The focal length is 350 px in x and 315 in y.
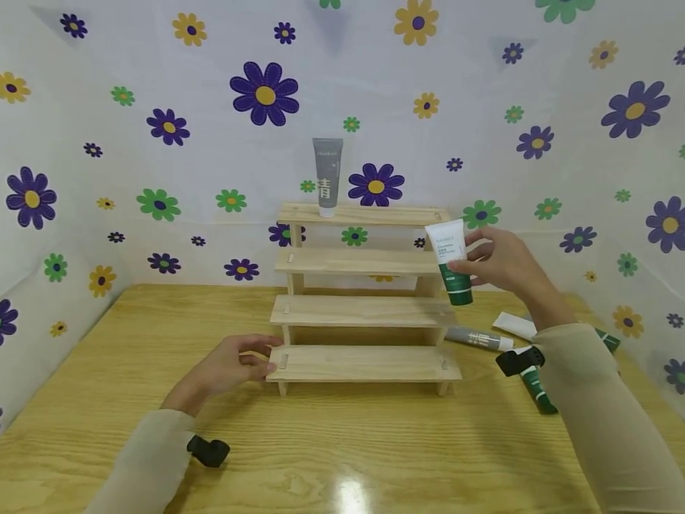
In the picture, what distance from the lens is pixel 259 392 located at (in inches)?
22.00

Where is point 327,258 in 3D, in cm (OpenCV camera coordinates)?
(-2.5, 0.3, 60.9)

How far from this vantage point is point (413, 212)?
0.60 m

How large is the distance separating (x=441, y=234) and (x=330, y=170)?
20.2 cm

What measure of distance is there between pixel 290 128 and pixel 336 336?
1.290 feet

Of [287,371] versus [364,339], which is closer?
[287,371]

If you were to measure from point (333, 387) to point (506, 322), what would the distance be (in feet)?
1.17

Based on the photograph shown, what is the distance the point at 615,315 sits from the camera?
2.135 feet

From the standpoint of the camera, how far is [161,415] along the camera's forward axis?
1.364ft

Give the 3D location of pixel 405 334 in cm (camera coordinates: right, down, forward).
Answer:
(11.3, 15.3, 61.9)

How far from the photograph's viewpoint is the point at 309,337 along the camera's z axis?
0.63 metres

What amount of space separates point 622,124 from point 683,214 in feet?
0.60

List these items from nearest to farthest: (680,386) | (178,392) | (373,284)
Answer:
1. (178,392)
2. (680,386)
3. (373,284)

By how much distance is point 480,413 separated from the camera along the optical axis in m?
0.52

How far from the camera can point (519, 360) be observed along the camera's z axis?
1.316 ft

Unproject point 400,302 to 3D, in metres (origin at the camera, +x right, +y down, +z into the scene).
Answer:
(0.097, 0.084, 0.576)

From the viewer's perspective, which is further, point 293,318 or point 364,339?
point 364,339

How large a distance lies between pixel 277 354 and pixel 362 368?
0.448ft

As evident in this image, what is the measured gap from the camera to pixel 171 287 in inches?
30.56

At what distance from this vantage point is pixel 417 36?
0.47 m

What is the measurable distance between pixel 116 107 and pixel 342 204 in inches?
14.72

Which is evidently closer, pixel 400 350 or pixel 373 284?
pixel 400 350

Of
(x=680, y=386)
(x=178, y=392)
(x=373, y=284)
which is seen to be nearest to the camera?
(x=178, y=392)
